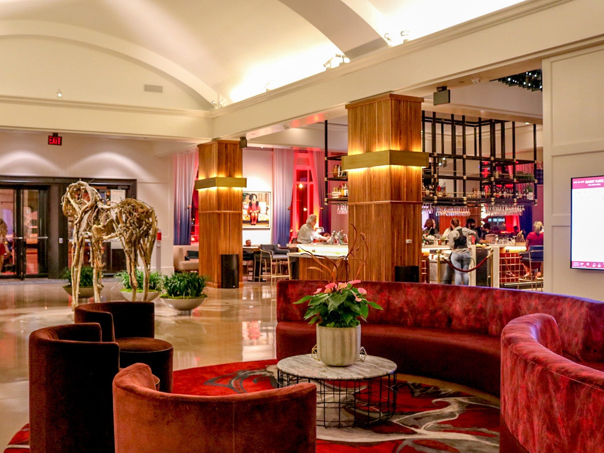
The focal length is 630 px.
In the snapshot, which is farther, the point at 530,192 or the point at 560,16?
the point at 530,192

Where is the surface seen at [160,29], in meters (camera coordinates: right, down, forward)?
(-2.76, -3.84, 12.37)

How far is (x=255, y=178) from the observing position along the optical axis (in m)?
19.2

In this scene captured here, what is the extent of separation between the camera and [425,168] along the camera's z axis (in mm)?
11688

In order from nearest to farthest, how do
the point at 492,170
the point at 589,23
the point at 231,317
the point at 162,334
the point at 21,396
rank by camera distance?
the point at 21,396 → the point at 589,23 → the point at 162,334 → the point at 231,317 → the point at 492,170

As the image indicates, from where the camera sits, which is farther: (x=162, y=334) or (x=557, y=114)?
(x=162, y=334)

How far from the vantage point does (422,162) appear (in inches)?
354

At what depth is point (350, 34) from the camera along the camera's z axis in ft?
30.0

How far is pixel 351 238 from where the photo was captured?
31.2 feet

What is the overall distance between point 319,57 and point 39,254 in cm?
918

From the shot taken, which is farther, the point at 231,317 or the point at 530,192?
the point at 530,192

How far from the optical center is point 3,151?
49.7ft

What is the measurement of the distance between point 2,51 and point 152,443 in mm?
12047

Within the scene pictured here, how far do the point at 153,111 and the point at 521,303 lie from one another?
10.1 m

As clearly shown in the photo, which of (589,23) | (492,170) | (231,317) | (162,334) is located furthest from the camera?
(492,170)

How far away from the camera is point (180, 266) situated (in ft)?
54.6

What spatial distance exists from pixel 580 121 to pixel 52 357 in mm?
5448

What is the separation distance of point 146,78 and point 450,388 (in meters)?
10.4

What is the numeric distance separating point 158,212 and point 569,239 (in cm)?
1233

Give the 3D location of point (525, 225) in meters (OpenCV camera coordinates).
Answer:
(7.30, -0.02, 20.69)

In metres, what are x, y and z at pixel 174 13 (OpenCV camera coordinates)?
(-2.32, -3.89, 11.54)

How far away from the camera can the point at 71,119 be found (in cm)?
1287

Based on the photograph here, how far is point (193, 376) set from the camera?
587cm
